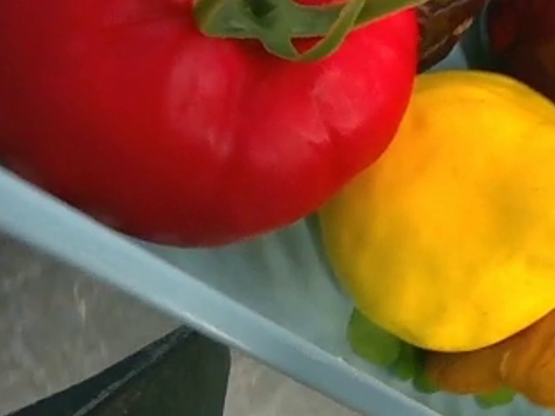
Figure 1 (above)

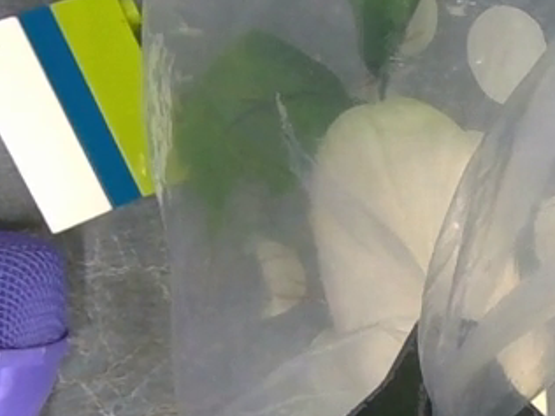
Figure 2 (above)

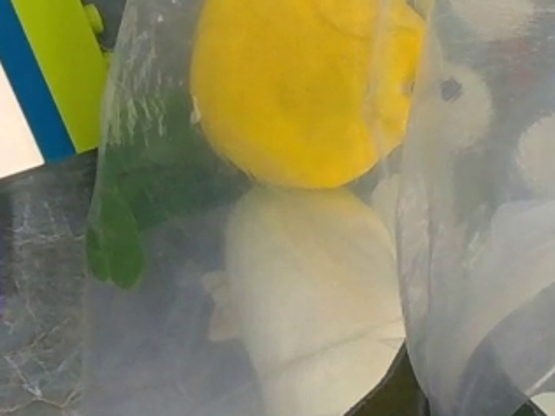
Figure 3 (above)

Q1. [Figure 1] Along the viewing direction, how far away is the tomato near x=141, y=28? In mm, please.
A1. ~120 mm.

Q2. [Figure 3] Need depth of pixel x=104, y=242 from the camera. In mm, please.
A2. ~292 mm.

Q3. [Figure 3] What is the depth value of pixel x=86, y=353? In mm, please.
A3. ~294 mm.

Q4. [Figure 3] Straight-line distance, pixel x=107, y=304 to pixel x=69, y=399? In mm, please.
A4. ~37 mm.

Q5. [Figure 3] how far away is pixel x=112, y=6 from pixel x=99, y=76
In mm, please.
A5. ~40 mm.

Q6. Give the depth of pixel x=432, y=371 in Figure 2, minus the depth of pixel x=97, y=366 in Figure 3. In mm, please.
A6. -184 mm.

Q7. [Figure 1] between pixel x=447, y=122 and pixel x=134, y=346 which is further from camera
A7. Pixel x=134, y=346.

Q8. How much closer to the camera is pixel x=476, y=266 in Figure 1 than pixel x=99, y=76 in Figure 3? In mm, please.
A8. 117 mm.

